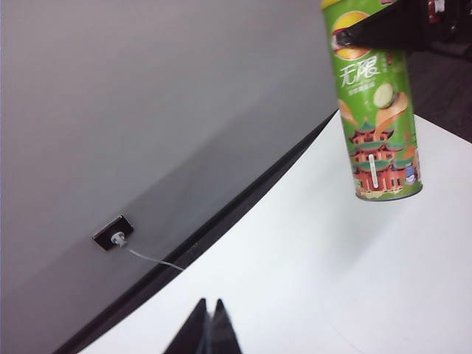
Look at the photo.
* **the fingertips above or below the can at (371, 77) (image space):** below
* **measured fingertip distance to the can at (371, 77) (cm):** 29
